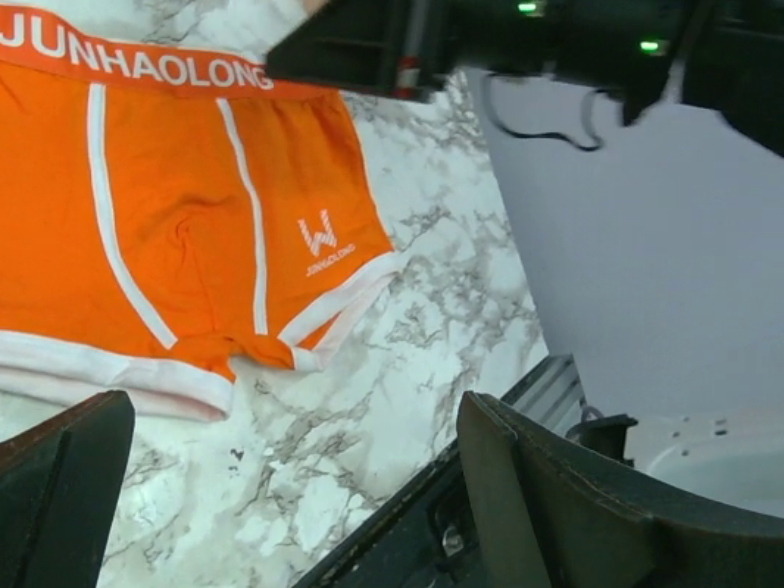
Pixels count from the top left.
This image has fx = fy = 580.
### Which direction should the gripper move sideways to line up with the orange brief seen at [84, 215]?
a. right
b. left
b

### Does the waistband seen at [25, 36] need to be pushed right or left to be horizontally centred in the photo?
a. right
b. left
a

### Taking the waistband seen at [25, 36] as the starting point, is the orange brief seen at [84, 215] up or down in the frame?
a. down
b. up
a

